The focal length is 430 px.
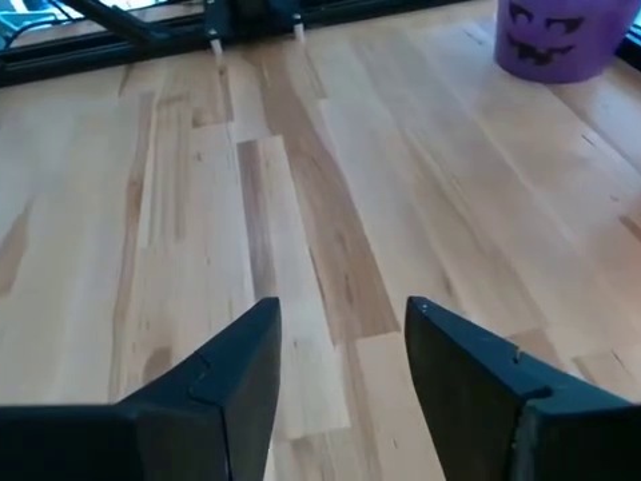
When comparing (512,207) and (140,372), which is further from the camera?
(512,207)

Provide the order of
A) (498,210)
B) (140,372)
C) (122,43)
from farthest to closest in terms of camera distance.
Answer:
(122,43) → (498,210) → (140,372)

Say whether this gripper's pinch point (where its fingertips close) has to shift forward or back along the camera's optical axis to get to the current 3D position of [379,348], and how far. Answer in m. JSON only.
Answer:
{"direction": "forward", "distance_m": 0.155}

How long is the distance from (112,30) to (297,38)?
8.99 inches

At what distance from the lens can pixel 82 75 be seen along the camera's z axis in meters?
0.544

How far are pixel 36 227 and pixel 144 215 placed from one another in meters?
0.095

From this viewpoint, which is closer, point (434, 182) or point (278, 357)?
point (278, 357)

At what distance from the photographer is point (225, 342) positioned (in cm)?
7.7

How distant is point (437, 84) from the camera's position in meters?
0.454

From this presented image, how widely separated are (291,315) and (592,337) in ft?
0.594

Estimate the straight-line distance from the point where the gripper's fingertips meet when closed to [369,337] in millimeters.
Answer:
167

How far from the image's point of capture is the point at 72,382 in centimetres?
26.5

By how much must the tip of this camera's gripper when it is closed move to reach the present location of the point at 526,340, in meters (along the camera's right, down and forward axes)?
(0.115, 0.041, 0.151)

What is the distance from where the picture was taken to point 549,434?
54 millimetres

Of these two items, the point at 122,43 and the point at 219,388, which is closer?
the point at 219,388

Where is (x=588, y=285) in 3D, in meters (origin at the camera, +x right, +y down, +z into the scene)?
(0.172, 0.029, 0.281)

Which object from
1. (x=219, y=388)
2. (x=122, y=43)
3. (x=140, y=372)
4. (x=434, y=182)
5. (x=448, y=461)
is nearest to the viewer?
(x=219, y=388)

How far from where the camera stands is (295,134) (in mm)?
417

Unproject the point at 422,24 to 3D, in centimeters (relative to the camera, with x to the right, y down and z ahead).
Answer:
(12.9, -27.3, 54.9)

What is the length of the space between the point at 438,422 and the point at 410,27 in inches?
21.98

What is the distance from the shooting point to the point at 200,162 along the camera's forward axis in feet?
1.315

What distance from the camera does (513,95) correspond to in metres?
0.428

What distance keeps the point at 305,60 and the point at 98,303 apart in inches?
14.23

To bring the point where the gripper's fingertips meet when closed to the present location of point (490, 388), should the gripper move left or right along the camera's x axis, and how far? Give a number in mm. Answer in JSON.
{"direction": "right", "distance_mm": 18}

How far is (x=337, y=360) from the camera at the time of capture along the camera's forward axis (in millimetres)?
261

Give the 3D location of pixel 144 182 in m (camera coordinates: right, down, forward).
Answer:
(-0.159, -0.053, 0.388)

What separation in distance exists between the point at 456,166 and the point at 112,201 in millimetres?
298
